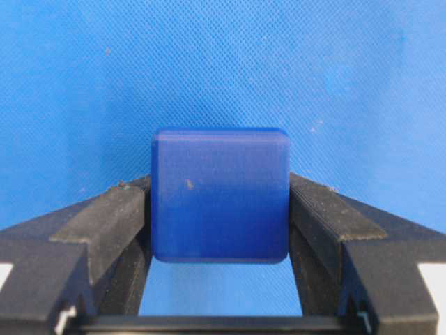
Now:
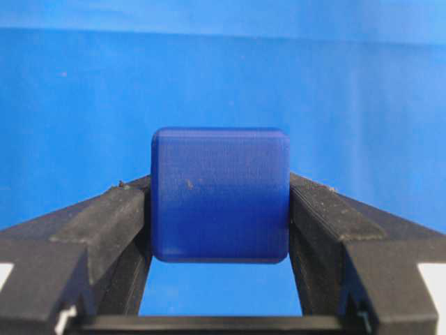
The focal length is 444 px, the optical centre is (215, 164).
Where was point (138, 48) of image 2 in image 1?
out of view
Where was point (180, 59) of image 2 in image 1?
out of view
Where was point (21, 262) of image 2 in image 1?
on the gripper
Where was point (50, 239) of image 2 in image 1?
on the gripper
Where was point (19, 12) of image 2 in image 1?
out of view
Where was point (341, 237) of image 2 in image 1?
on the gripper
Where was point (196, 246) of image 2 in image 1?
moved
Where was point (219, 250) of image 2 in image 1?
moved
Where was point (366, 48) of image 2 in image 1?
out of view
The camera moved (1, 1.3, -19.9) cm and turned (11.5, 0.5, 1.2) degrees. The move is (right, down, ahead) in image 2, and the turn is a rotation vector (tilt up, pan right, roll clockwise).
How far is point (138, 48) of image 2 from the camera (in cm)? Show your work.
Match in image 1: out of view, so can't triangulate
Depth: about 37.4 cm
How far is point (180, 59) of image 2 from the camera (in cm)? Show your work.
Match in image 1: out of view, so can't triangulate
Depth: about 37.5 cm
